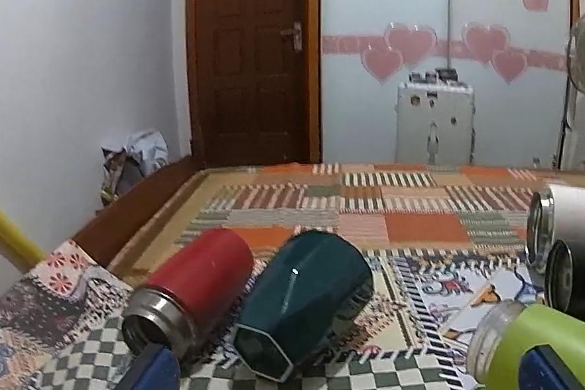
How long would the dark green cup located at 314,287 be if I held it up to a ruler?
roughly 10.2 cm
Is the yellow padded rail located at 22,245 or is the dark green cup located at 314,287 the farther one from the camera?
the yellow padded rail
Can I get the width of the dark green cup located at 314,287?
roughly 6.3 cm
